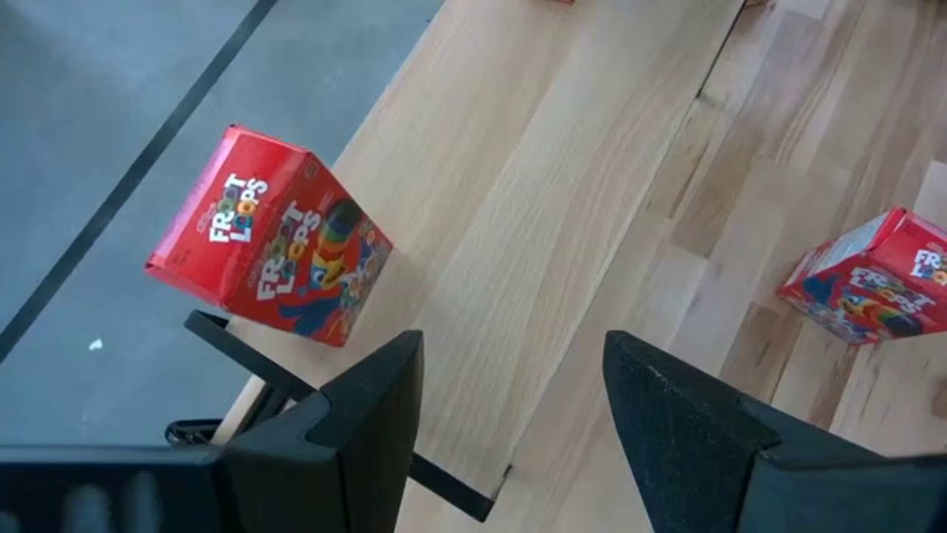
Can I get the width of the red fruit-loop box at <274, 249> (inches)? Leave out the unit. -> 2.8
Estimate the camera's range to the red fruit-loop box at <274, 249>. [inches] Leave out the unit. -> 7.8
